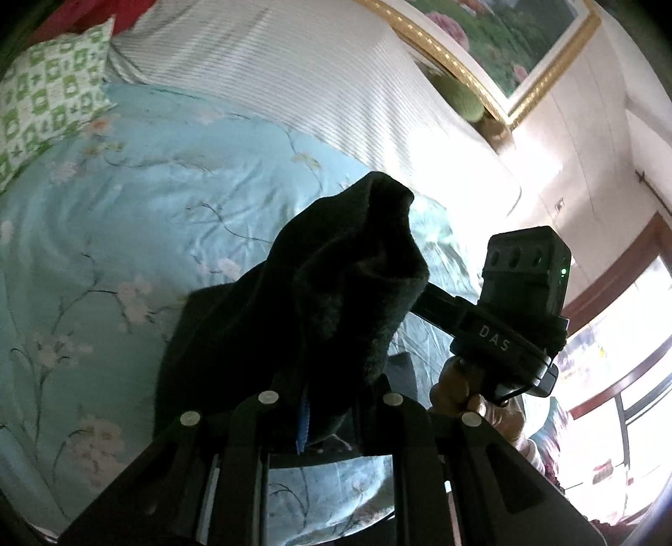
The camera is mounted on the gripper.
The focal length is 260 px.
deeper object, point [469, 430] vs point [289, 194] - Point [289, 194].
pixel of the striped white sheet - [294, 76]
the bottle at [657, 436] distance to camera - Not in the image.
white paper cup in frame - Nope.
